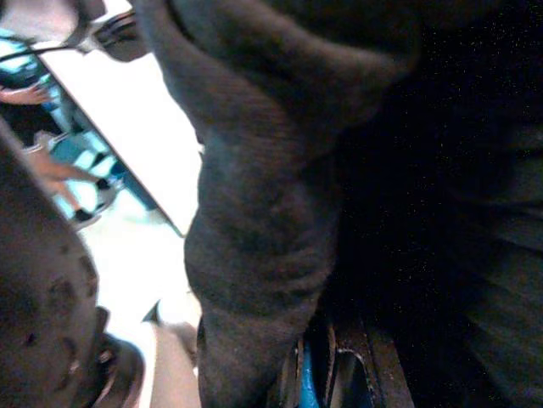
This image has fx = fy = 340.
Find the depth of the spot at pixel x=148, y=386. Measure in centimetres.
I'd say 25.6 cm.
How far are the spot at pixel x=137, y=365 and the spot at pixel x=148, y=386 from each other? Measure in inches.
Straight line: 0.7 in.
